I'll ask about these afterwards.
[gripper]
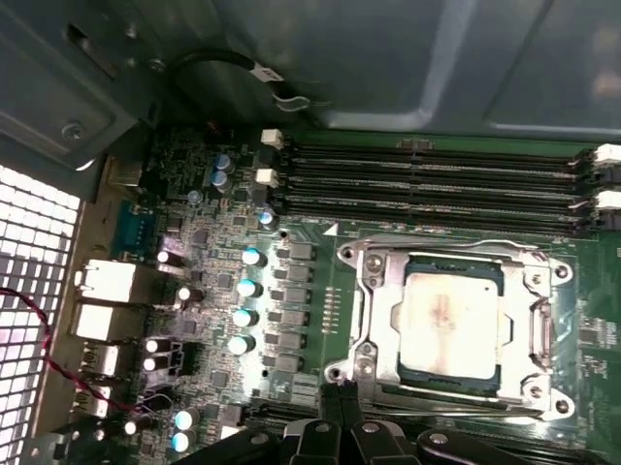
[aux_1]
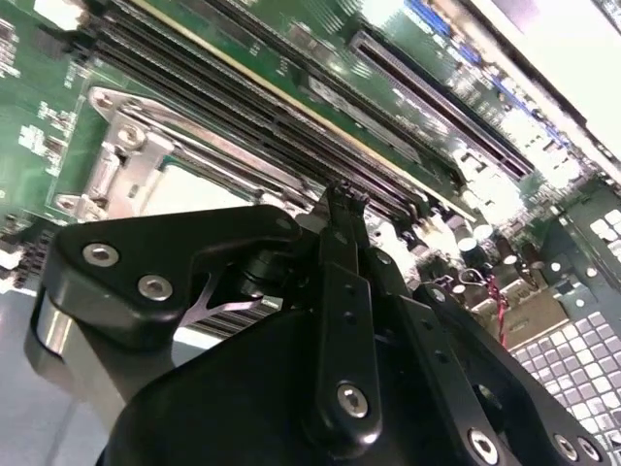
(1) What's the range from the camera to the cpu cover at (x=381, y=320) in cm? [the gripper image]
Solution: 17.0 cm
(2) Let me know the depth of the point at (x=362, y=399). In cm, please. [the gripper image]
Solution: 16.6 cm
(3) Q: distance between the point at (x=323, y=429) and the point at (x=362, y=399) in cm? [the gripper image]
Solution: 7.0 cm
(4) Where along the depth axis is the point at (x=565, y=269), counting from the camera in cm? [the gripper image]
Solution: 16.8 cm
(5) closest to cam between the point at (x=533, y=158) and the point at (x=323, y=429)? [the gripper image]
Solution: the point at (x=323, y=429)
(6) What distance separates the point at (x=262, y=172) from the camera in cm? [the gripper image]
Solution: 17.9 cm
